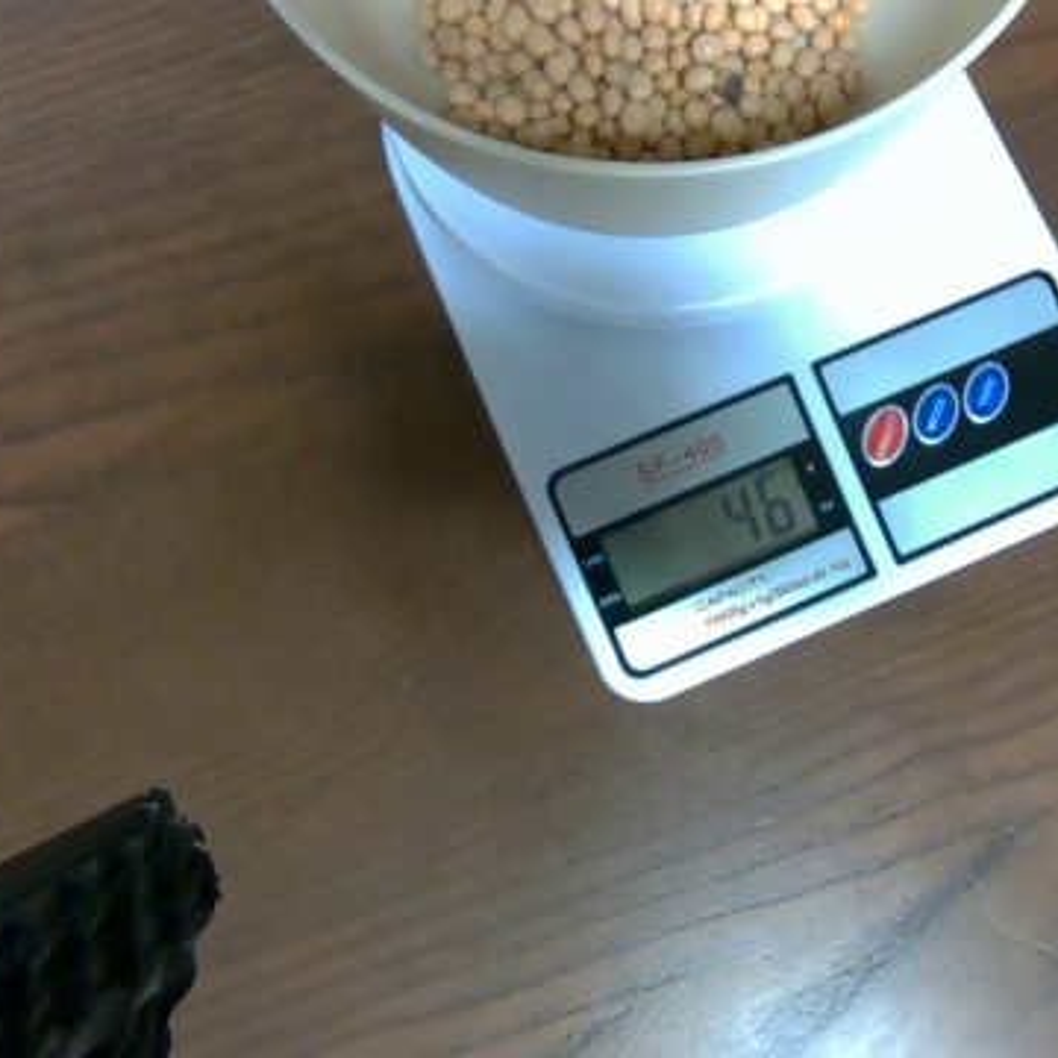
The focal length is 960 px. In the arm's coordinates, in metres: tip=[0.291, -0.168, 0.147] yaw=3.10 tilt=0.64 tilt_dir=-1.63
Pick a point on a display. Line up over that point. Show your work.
Display: at (750, 515)
Where the gripper would land: (655, 772)
Gap right in the picture ≈ 0.023 m
Gap up in the picture ≈ 0.065 m
Picture right, in the arm's axes = (cos(yaw), sin(yaw)) = (cos(3.10), sin(3.10)) = (-0.999, 0.042)
Picture up, in the arm's axes = (-sin(yaw), cos(yaw)) = (-0.042, -0.999)
Move = gap right × picture right + gap up × picture up = 0.023 × (-0.999, 0.042) + 0.065 × (-0.042, -0.999) = (-0.026, -0.064) m
New position = tip + move = (0.291, -0.168) + (-0.026, -0.064) = (0.265, -0.232) m
Length of the move = √((-0.026)² + (-0.064)²) = 0.069 m
Lined up to begin with (within 0.02 m)? 0.069 ≥ 0.02, so no
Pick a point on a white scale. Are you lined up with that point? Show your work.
White scale: at (809, 409)
Where the gripper would land: (655, 772)
Gap right in the picture ≈ 0.038 m
Gap up in the picture ≈ 0.092 m
Picture right, in the arm's axes = (cos(yaw), sin(yaw)) = (cos(3.10), sin(3.10)) = (-0.999, 0.042)
Picture up, in the arm's axes = (-sin(yaw), cos(yaw)) = (-0.042, -0.999)
Move = gap right × picture right + gap up × picture up = 0.038 × (-0.999, 0.042) + 0.092 × (-0.042, -0.999) = (-0.042, -0.090) m
New position = tip + move = (0.291, -0.168) + (-0.042, -0.090) = (0.249, -0.258) m
Length of the move = √((-0.042)² + (-0.090)²) = 0.099 m
Lined up (within 0.02 m)? 0.099 ≥ 0.02, so no
